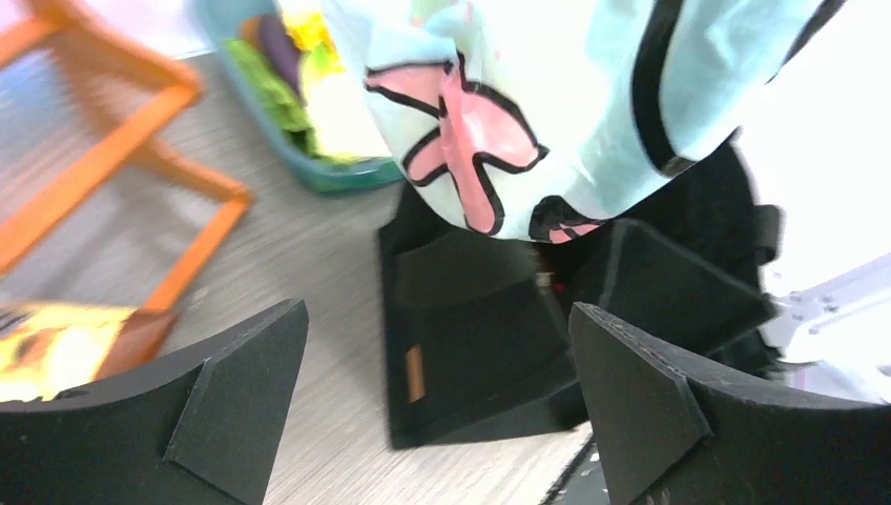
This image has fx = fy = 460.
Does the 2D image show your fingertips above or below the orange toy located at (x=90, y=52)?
In the 2D image, the fingertips are below the orange toy located at (x=90, y=52).
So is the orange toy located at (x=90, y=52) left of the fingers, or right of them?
In the photo, the orange toy located at (x=90, y=52) is found to the left of the gripper.
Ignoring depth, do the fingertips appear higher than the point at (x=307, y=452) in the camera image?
Yes.
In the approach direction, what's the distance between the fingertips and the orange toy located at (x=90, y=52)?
Moving straight along its axis, the tool tip reaches the level of the orange toy located at (x=90, y=52) after 11.9 inches.
